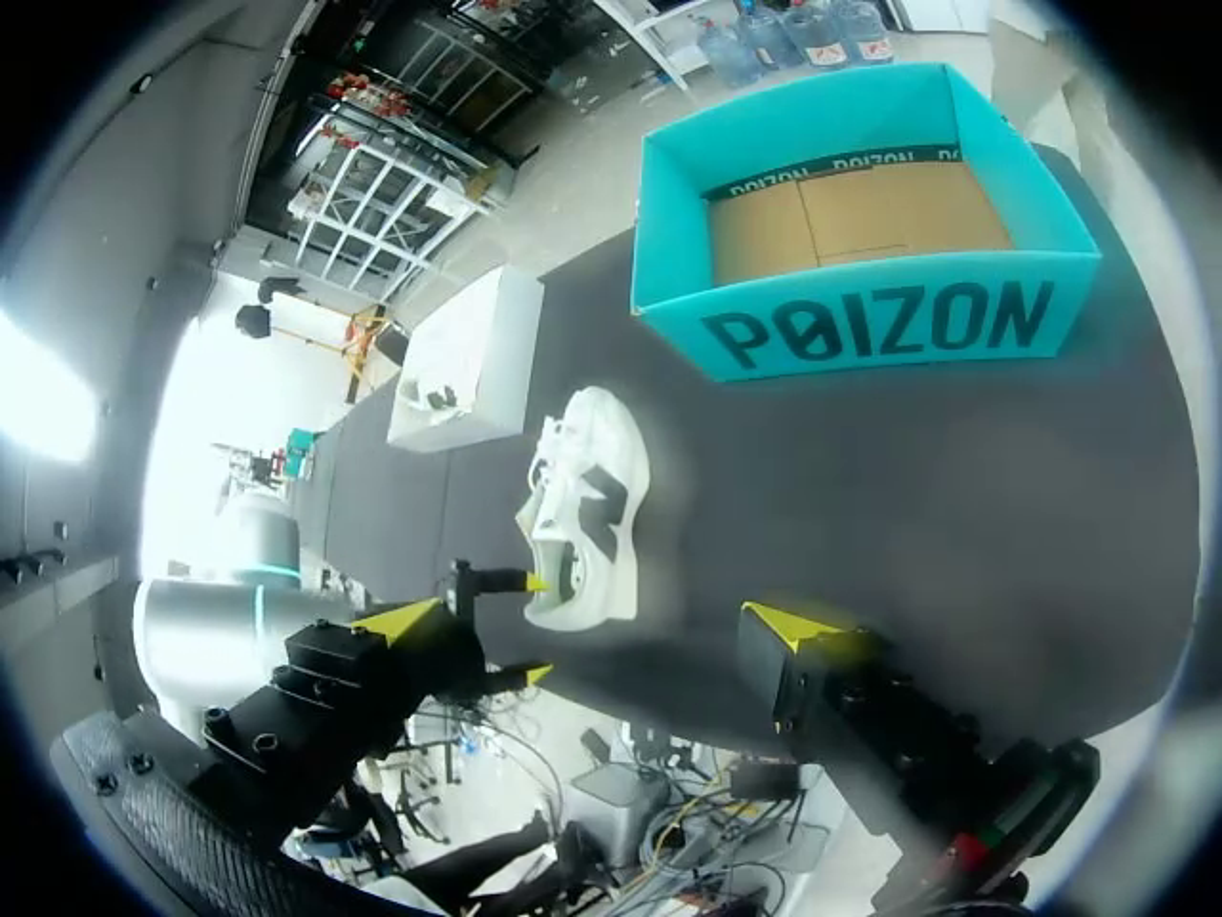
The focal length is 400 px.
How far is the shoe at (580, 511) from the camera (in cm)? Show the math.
Real span: about 27.8 cm
Edges: (569, 629), (593, 389)
Apparent span = sqrt((593 - 569)^2 + (629 - 389)^2) = 241 px
Depth = focal length * real span / apparent span = 400 * 27.8 / 241 = 46.1 cm
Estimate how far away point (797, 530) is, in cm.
34.3
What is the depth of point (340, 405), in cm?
407.7
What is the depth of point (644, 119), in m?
1.931
